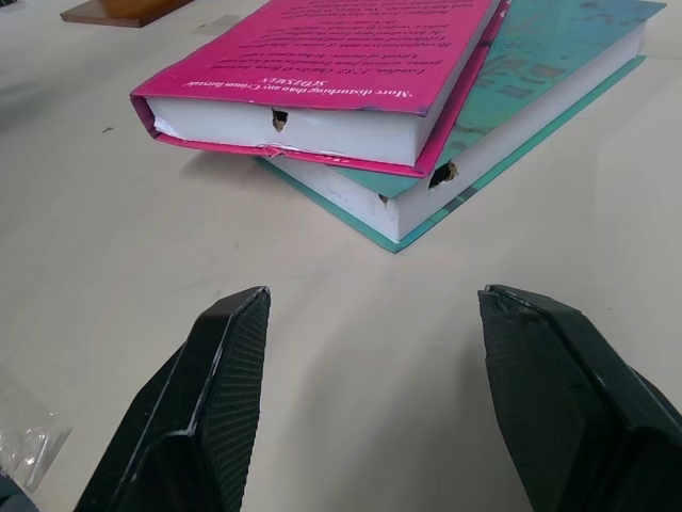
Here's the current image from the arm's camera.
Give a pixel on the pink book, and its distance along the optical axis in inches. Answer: 331,76, 6.9 inches
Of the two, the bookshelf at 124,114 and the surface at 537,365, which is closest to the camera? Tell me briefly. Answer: I can't tell, because I don't see any bookshelf.
